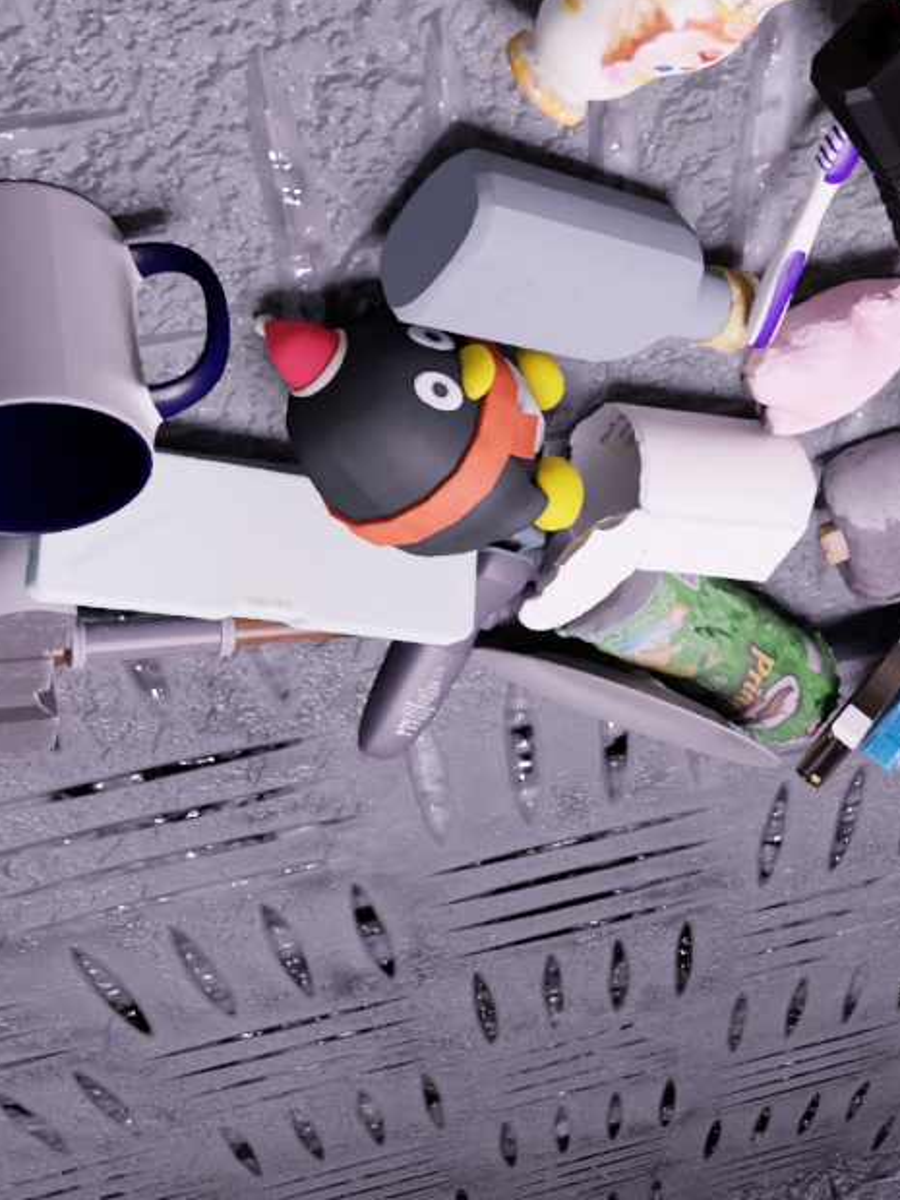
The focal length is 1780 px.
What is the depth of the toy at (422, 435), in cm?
71.4
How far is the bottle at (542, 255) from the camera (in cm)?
70.1
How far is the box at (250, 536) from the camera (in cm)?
78.4
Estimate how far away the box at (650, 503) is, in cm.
80.2
